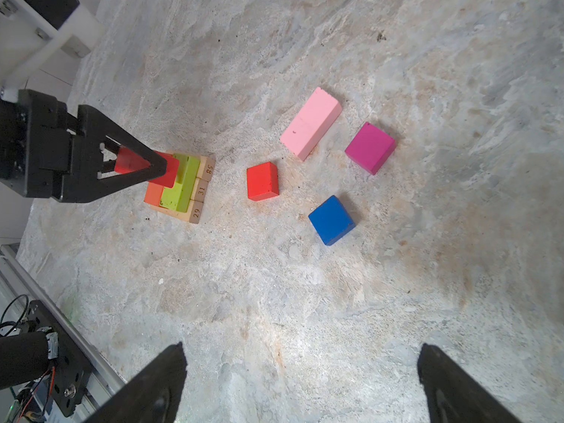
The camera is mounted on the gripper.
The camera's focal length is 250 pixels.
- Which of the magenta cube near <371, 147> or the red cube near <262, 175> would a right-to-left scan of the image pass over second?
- the red cube
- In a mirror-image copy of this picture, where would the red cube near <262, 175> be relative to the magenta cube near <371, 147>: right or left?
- right
